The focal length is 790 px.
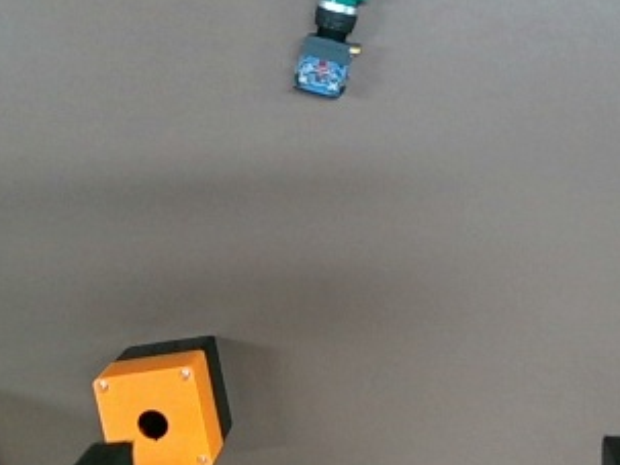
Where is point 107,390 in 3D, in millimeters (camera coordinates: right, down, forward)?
(-140, 110, 594)

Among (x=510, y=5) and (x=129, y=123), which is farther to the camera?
(x=129, y=123)

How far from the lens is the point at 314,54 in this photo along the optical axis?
553 millimetres

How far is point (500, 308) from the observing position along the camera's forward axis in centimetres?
60.3

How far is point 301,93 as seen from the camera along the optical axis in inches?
23.12

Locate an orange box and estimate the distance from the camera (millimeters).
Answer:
(164, 408), 590 millimeters

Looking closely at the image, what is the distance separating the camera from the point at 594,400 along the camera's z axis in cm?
61.0

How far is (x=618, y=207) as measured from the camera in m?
0.57

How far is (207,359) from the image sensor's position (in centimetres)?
62.0

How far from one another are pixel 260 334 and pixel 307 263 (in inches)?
2.71

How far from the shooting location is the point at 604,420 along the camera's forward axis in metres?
0.61

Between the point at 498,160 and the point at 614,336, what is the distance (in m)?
0.17

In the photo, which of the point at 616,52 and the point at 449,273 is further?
the point at 449,273

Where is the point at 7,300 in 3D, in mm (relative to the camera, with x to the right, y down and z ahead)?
(-232, 50, 658)

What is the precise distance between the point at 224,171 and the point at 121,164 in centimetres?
7.8

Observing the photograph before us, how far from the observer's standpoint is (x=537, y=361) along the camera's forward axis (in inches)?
23.98

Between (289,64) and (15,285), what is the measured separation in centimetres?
27.5

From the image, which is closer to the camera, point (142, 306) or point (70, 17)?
point (70, 17)

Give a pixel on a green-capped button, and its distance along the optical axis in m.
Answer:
(330,37), 0.557 m
